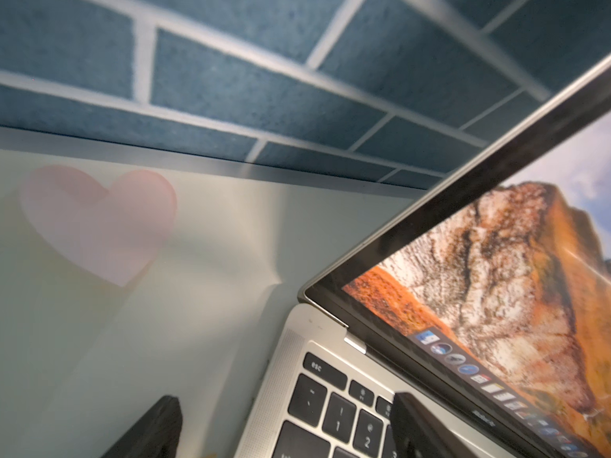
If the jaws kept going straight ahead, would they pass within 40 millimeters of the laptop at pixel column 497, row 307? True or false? false
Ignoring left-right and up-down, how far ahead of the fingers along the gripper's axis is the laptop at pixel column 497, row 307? about 2.8 centimeters
